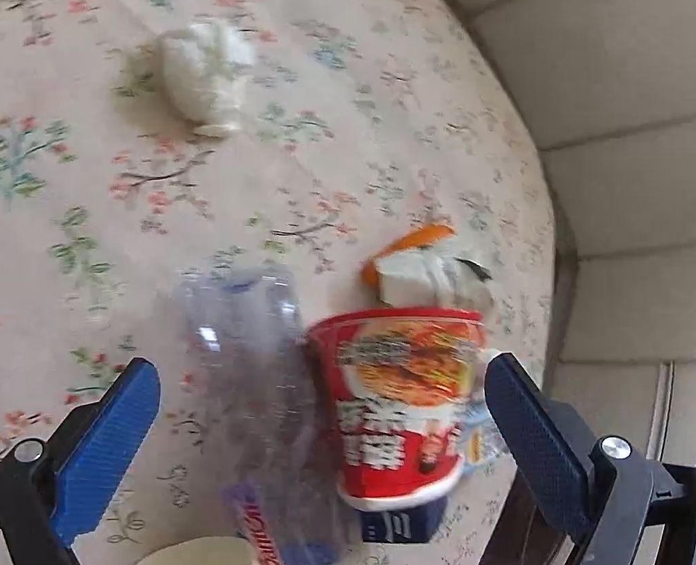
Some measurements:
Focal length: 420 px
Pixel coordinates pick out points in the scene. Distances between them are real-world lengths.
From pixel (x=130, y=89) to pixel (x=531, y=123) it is 102.4 cm.
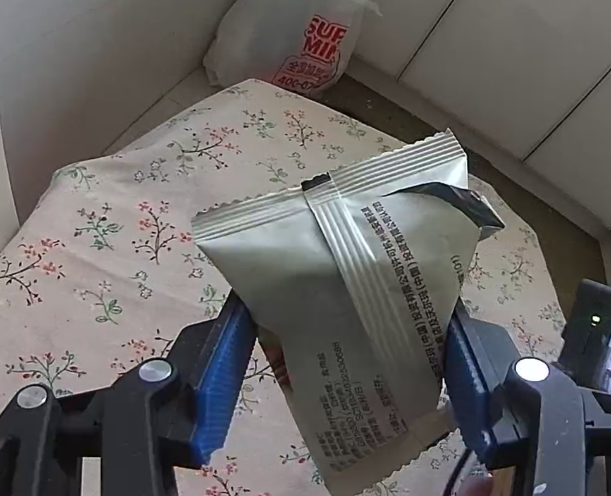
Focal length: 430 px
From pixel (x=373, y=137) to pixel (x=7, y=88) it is 43.5 cm.
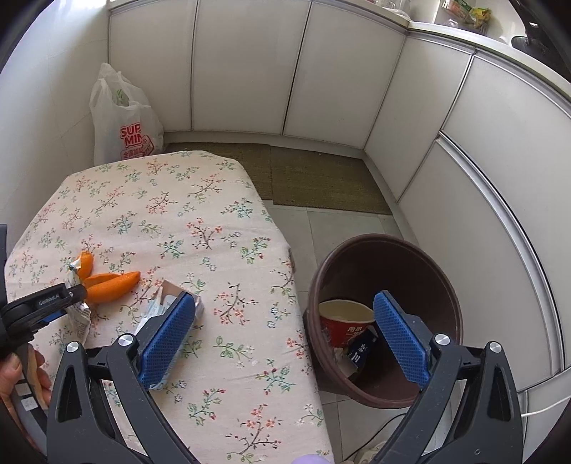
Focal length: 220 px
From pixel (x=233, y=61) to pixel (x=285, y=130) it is 38.3 cm.
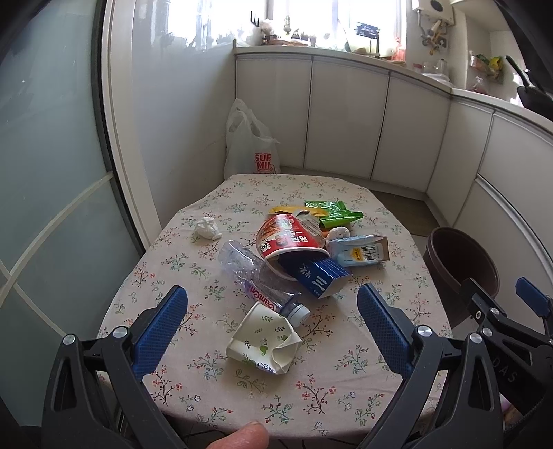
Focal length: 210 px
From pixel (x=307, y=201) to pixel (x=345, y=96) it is 73.2 cm.
